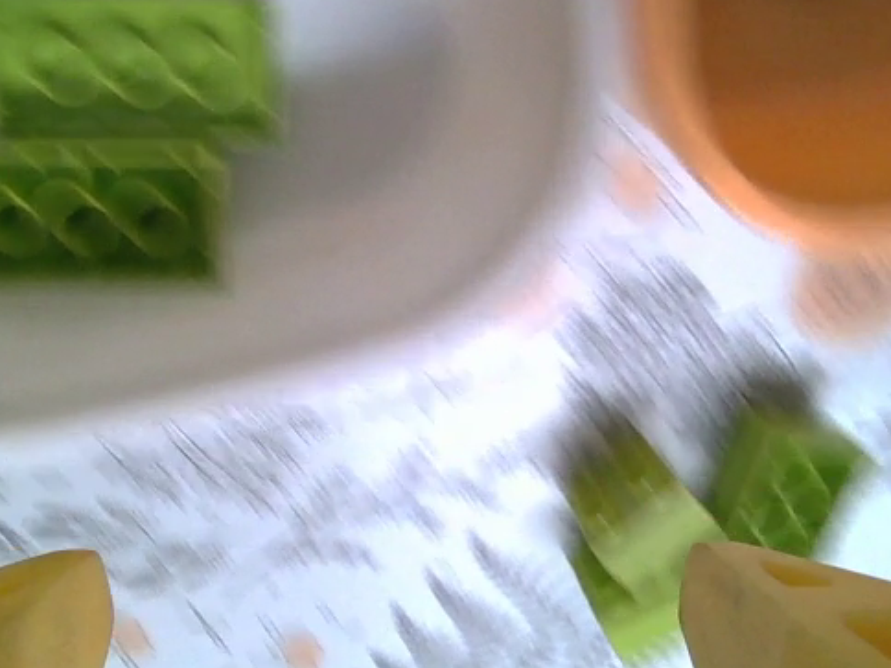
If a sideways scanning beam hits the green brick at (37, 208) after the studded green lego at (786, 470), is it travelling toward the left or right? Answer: left
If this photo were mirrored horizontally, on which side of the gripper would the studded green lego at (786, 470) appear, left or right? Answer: left
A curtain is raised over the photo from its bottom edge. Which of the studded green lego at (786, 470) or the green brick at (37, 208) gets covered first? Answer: the studded green lego
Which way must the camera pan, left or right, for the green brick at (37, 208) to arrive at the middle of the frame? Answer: left
